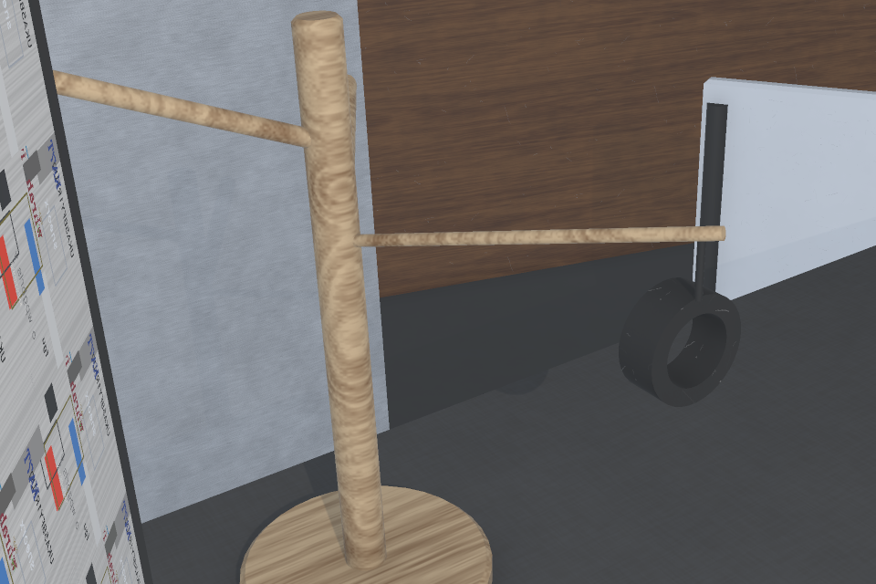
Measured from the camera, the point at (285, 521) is 62.5 cm away.
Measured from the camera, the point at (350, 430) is 54.9 cm away.
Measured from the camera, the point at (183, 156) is 174.9 cm away.
